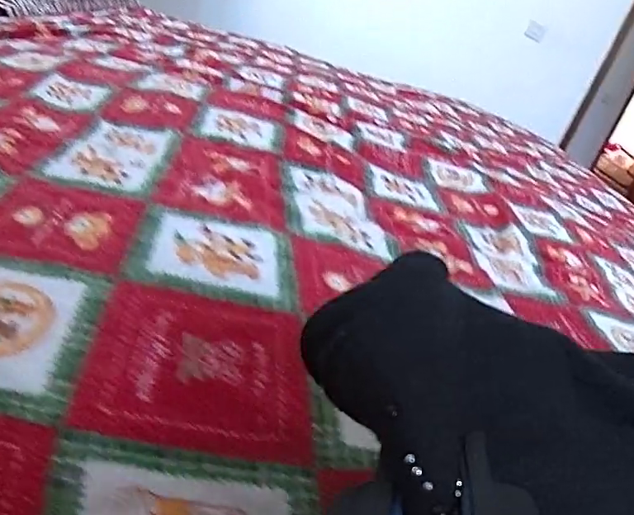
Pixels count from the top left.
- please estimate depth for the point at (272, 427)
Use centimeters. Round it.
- The depth is 17 centimeters.
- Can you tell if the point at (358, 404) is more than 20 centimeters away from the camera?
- No.
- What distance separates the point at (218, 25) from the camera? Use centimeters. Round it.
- I'd say 191 centimeters.
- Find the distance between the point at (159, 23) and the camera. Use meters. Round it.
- 0.98 meters or so.
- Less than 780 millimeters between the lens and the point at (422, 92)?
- No.
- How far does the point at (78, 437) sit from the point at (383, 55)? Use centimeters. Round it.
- I'd say 211 centimeters.
